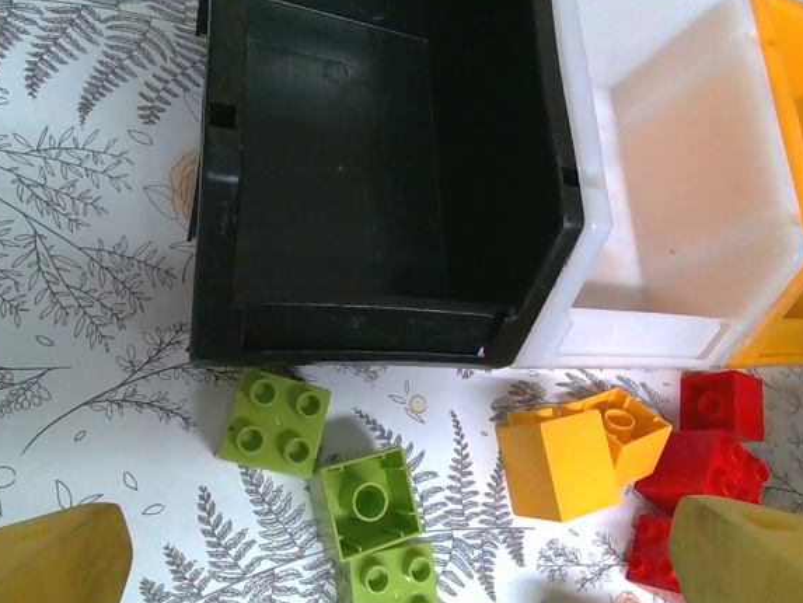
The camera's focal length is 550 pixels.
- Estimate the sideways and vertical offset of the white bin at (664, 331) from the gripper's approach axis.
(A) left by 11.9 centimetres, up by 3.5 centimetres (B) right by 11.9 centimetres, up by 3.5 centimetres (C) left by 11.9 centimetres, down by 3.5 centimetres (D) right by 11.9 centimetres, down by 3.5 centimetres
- (D)
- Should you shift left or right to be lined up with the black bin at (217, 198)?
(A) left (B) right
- (A)
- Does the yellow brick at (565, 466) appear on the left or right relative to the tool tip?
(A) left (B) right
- (B)
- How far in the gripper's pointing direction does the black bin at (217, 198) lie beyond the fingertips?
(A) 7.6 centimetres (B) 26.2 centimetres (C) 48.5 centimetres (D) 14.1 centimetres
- (A)
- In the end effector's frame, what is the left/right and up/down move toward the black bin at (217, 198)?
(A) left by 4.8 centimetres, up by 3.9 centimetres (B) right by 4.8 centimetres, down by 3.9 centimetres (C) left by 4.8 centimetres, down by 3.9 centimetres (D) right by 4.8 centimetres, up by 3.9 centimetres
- (A)
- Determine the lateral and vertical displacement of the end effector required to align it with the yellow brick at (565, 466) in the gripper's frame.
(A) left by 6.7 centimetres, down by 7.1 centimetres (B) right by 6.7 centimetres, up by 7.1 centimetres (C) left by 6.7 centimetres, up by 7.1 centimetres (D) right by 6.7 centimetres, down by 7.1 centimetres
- (D)
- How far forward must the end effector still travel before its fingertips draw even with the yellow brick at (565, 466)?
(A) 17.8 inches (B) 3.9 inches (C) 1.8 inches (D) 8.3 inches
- (B)
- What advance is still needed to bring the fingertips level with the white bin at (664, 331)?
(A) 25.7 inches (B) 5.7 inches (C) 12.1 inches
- (B)
